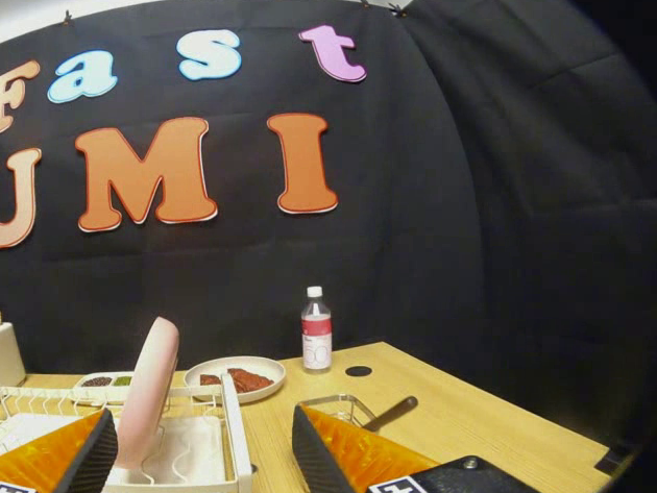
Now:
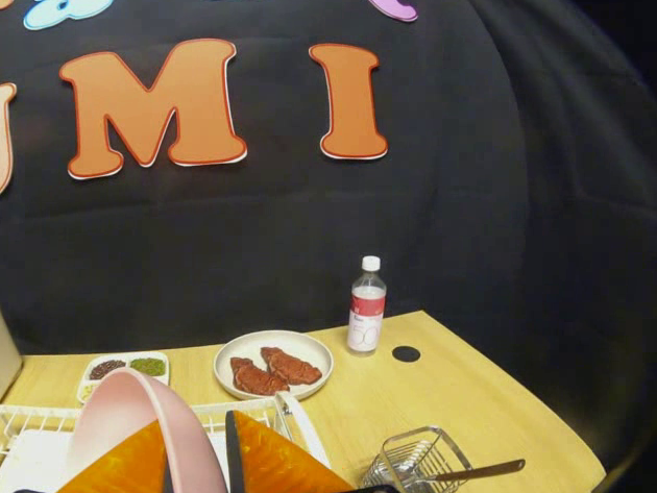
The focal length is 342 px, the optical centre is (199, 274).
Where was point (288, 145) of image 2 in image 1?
[251, 203]
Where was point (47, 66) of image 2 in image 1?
[66, 136]
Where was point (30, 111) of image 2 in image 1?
[51, 173]
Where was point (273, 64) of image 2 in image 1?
[239, 135]
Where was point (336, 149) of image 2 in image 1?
[291, 205]
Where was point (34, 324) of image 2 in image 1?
[41, 348]
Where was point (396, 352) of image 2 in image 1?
[349, 370]
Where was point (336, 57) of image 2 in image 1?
[290, 126]
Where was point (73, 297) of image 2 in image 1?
[75, 329]
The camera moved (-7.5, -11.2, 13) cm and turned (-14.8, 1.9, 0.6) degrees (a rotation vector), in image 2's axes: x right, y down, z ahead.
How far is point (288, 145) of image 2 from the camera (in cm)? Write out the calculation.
In image 1: (251, 203)
Lens distortion: too large to triangulate
Depth by eye ≈ 60.1 cm
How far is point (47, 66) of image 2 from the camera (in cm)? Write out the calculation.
In image 1: (66, 136)
Lens distortion: too large to triangulate
Depth by eye ≈ 54.2 cm
